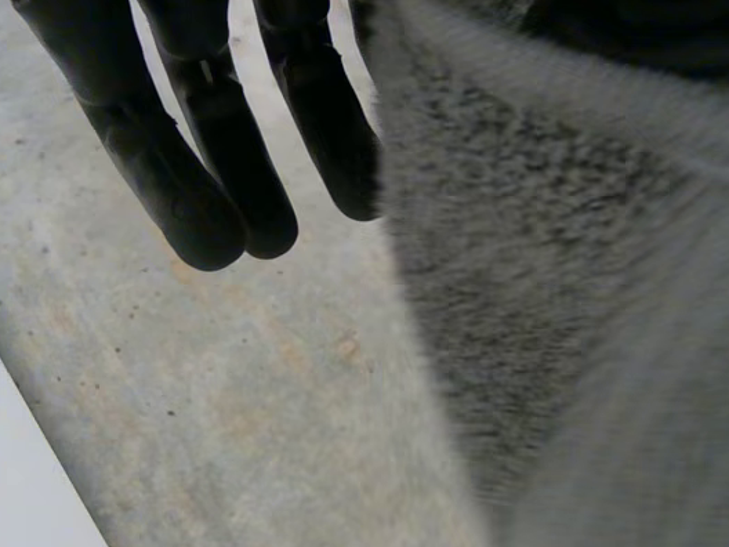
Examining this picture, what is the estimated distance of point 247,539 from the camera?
1.804 ft

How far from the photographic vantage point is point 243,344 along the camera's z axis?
586 millimetres

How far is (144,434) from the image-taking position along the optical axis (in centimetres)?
57.6

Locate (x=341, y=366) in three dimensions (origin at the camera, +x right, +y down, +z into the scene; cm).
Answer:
(-2.4, 9.9, 57.6)

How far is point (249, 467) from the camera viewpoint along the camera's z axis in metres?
0.56

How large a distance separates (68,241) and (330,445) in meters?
0.38

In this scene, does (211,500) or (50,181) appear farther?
(50,181)

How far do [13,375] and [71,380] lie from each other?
0.225ft

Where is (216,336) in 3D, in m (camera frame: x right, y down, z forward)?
(-0.161, 0.068, 0.590)

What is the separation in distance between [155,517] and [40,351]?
0.735ft

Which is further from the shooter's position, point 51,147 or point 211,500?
point 51,147

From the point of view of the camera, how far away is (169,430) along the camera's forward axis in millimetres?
575

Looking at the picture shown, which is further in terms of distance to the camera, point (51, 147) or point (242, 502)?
point (51, 147)

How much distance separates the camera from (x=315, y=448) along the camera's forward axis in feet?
1.85

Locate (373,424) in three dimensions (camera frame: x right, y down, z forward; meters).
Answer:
(0.009, 0.157, 0.564)

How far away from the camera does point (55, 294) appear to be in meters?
0.61

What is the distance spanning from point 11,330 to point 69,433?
5.38 inches

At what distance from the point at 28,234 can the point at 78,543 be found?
1.145 ft

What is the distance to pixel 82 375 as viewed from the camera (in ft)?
1.95

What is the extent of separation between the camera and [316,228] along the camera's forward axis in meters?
0.60

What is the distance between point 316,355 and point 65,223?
337 mm
